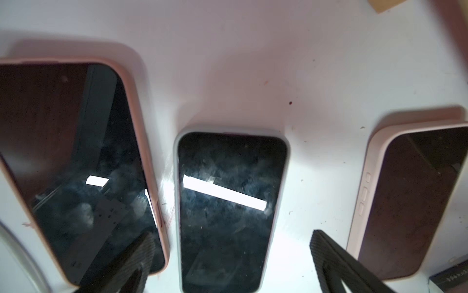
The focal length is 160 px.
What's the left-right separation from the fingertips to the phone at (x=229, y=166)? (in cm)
left 0.2 centimeters

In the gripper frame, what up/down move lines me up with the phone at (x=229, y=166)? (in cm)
up 2.3 centimeters

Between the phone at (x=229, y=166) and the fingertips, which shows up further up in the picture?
the phone at (x=229, y=166)

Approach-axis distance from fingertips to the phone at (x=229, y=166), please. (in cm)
about 3.5 centimeters

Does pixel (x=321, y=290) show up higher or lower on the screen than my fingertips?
lower

